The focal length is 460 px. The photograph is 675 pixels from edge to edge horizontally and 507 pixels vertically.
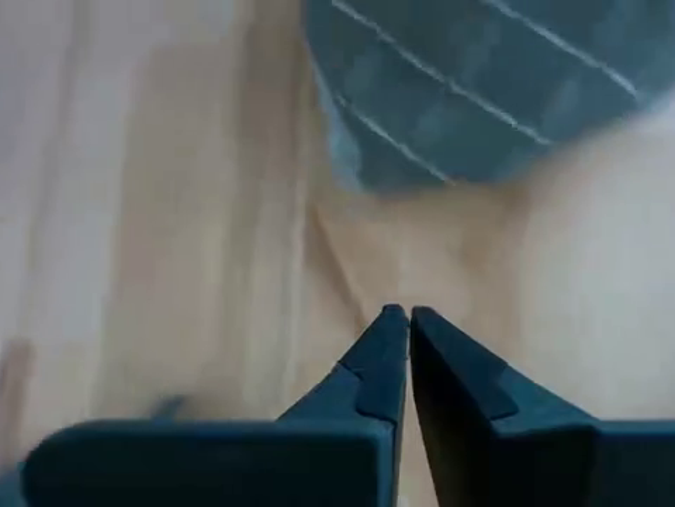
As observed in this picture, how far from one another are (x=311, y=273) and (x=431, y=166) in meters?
0.07

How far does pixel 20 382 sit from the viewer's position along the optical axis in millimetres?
221

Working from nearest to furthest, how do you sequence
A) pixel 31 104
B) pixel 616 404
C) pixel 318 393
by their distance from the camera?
pixel 318 393
pixel 616 404
pixel 31 104

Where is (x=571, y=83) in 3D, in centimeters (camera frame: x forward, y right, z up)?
(21.2, 11.4, 8.3)

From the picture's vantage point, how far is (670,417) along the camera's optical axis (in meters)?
0.18

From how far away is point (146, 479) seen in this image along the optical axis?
1.41 inches

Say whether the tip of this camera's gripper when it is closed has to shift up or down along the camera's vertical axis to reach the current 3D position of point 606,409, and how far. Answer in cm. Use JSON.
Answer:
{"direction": "down", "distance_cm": 4.7}

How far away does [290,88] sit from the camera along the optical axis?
23.2 centimetres

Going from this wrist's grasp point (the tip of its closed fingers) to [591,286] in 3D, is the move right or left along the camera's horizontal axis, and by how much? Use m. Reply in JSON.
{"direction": "right", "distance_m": 0.092}

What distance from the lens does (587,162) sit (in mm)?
203

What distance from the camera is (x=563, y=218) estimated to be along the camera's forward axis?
199 mm

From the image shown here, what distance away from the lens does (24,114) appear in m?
0.25

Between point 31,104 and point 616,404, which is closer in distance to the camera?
point 616,404

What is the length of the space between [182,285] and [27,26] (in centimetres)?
17.3

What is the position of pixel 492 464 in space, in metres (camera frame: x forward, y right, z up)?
(0.053, 0.019, -0.025)

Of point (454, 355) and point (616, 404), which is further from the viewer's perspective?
point (616, 404)

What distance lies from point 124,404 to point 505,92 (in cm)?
23.0

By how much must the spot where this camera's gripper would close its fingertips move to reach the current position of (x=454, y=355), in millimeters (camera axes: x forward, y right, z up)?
(-32, 0, 2)

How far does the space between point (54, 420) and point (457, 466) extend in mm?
212

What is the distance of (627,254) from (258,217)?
170mm

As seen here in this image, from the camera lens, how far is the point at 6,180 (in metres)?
0.24

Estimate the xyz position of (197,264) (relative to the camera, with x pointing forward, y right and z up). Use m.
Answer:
(0.221, -0.065, -0.005)

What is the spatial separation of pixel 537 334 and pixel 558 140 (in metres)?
0.09

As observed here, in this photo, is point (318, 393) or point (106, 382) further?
point (106, 382)

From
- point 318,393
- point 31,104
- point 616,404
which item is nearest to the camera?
point 318,393

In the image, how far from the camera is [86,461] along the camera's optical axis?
0.117 feet

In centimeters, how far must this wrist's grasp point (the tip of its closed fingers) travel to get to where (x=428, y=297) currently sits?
9.6
